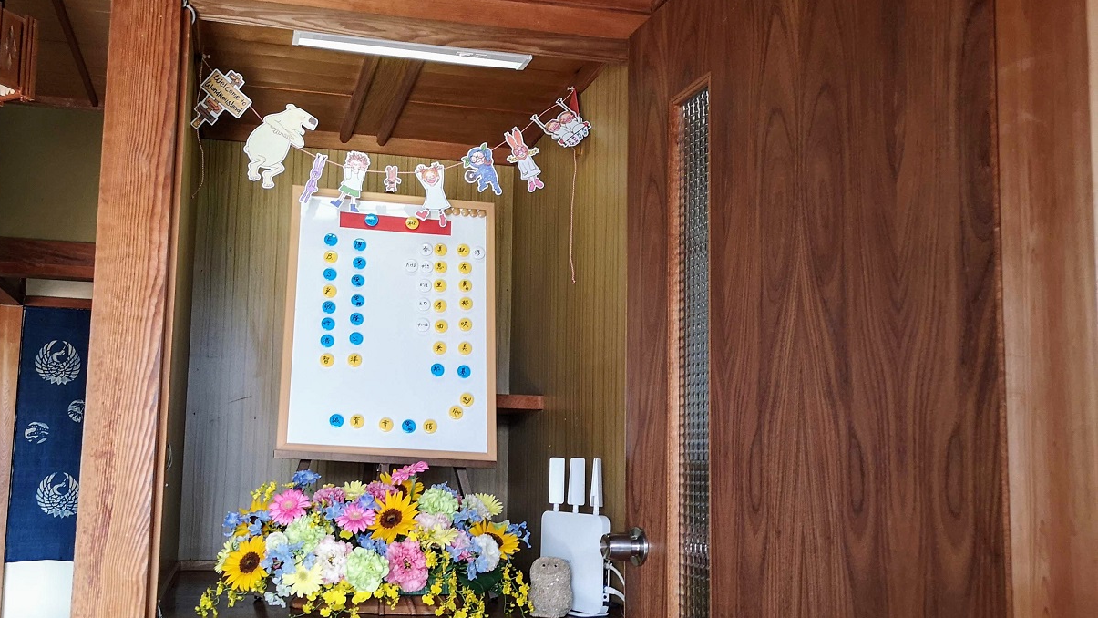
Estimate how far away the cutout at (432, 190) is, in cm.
222.0
